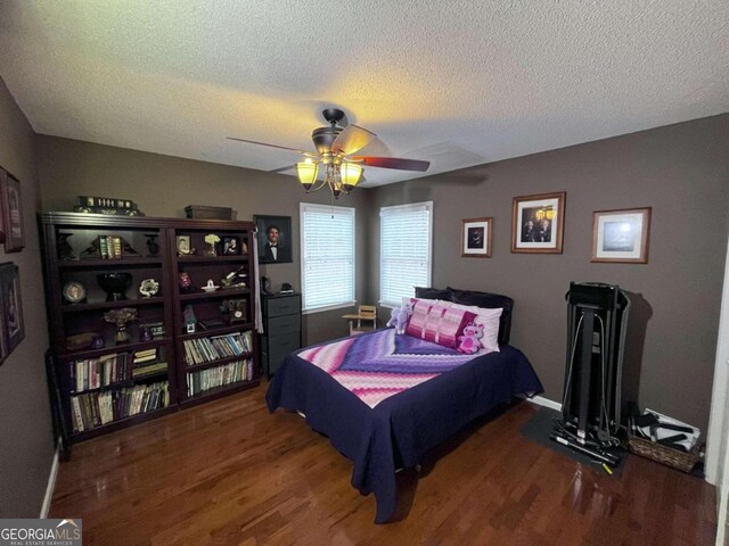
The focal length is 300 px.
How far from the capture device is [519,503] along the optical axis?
72.0 inches

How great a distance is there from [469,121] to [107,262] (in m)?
3.07

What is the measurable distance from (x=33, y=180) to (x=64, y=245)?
0.50 metres

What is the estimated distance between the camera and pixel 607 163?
248cm

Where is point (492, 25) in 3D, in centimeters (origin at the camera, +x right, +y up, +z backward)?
(52, 101, -122)

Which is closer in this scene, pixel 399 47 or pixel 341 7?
pixel 341 7

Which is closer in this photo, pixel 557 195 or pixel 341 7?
pixel 341 7

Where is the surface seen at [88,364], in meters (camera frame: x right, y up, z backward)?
(-2.22, -0.74, -2.41)

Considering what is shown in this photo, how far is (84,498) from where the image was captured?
6.09 ft

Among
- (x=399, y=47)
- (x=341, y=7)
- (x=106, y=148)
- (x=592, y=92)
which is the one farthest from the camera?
(x=106, y=148)

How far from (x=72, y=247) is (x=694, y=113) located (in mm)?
4800

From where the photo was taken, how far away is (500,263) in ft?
10.5

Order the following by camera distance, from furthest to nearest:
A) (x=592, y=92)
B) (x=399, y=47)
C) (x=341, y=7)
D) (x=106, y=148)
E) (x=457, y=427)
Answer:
(x=106, y=148) > (x=457, y=427) > (x=592, y=92) > (x=399, y=47) > (x=341, y=7)

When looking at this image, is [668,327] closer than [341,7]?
No

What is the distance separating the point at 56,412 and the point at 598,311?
411 cm

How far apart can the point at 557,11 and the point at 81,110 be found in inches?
109

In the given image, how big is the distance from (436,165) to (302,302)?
2.37 meters

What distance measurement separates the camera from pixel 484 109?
197 centimetres

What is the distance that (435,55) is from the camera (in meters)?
1.42

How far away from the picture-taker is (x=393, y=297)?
4.40 meters

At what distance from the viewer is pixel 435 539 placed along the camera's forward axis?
1.61 metres

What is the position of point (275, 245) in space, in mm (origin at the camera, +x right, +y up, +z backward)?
(-1110, 347, -3723)

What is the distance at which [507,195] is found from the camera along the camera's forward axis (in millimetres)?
3105
